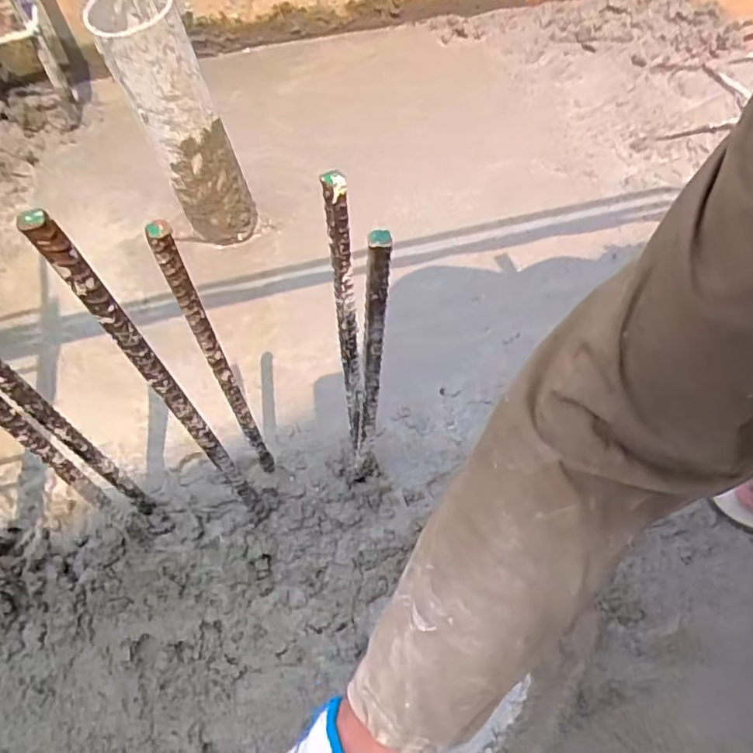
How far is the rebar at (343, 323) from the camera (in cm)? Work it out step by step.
Edges: (325, 173), (357, 448)
Actual size ≈ 18.1 cm
Apparent size = sqrt((357 - 325)^2 + (448 - 173)^2) = 277 px
Focal length ≈ 610 px
Distance = focal length * actual size / apparent size = 610 * 18.1 / 277 = 39.9 cm
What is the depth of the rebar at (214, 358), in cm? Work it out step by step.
Edges: (153, 220), (267, 472)
Actual size ≈ 17.9 cm
Apparent size = sqrt((267 - 153)^2 + (472 - 220)^2) = 277 px
Distance = focal length * actual size / apparent size = 610 * 17.9 / 277 = 39.4 cm
